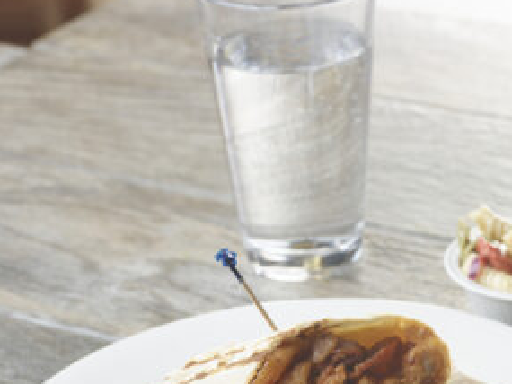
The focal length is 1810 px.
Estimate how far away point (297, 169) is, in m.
0.885
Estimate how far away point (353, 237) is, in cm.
91.8
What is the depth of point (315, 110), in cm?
87.1
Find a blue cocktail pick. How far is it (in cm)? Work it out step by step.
Pixel: (232, 266)
Endpoints: (220, 250), (275, 329)
Size in pixels = √((275 - 220)² + (329 - 250)²) = 96 px
Physical size ≈ 4.2 cm
Depth = focal length × physical size / size in pixels = 1810 × 4.2 / 96 = 79.2 cm
